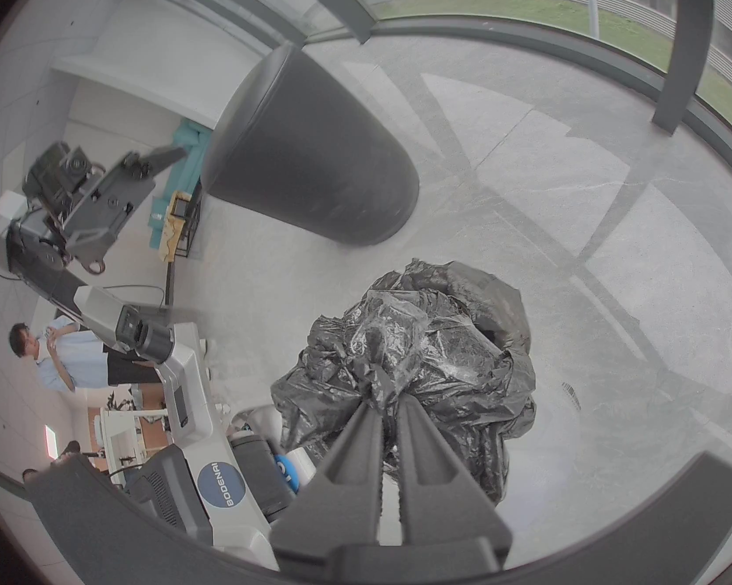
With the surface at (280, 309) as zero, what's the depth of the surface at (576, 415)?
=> -25.0 inches
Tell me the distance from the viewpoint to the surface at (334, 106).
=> 11.9 inches
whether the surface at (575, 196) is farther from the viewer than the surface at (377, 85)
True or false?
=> False
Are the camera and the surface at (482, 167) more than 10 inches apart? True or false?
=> True
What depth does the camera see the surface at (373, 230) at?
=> 21.3 inches
